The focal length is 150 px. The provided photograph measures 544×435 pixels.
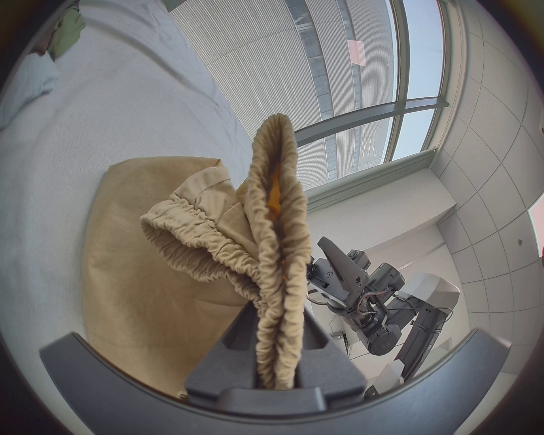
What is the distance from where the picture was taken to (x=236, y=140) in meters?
0.63

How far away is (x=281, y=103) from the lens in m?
1.01

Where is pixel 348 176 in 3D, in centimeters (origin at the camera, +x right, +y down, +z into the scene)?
(95.3, -51.7, 166.7)

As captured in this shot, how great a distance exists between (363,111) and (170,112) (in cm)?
162.7

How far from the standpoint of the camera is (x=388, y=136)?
4.527 ft

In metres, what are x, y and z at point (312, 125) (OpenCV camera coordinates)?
(0.382, -0.871, 1.218)

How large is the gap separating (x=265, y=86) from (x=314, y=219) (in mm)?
1658

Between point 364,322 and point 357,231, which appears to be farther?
point 357,231

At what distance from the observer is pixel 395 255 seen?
1791 mm

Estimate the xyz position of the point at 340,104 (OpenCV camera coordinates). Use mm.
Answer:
(632, -1053, 1076)

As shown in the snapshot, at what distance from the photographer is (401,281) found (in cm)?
18.2

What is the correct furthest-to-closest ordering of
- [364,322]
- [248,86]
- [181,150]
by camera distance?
[248,86], [181,150], [364,322]

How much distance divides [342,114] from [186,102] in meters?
1.44

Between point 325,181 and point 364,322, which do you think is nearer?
point 364,322

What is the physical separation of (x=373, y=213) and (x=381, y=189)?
16.70 inches

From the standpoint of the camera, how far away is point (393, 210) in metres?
1.71

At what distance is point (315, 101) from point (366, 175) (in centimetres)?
110.5

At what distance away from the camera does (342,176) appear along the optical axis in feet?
5.91

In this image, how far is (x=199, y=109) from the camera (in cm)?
35.4

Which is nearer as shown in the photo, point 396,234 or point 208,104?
point 208,104

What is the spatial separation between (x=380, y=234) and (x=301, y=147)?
4.967ft

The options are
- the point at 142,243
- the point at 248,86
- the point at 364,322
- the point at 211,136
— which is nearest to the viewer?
the point at 142,243

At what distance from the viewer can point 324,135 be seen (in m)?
1.19
